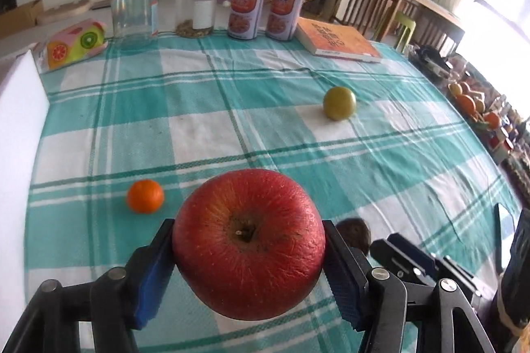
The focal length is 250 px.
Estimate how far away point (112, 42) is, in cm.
39.9
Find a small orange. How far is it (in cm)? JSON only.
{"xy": [144, 198], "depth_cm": 20.9}
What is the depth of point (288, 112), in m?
0.350
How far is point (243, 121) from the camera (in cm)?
32.2
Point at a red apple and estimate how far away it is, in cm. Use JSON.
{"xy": [249, 234], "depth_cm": 9.4}
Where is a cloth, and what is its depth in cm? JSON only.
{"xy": [176, 111], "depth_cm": 31.3}
